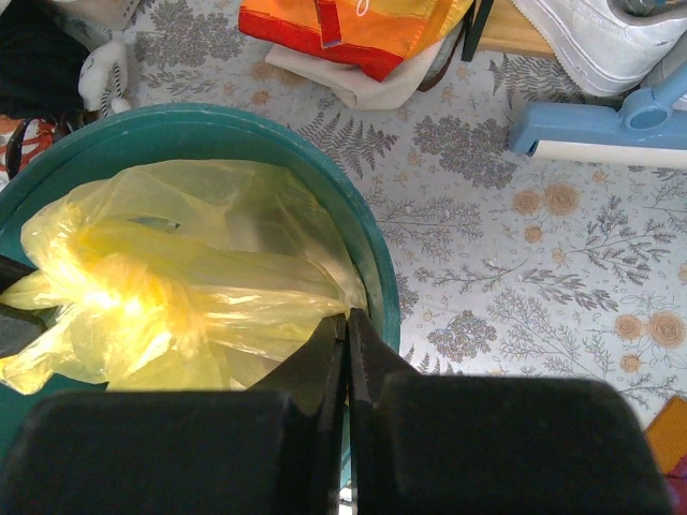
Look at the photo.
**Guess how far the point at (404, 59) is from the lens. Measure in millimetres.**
Approximately 473 mm

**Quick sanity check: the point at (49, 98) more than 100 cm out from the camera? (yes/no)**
No

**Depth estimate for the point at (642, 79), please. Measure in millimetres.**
Approximately 432 mm

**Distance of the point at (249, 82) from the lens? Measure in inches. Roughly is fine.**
Approximately 21 in

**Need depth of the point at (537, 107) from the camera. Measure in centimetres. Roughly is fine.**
Approximately 44 cm

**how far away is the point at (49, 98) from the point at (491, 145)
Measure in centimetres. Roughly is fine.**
Approximately 54 cm

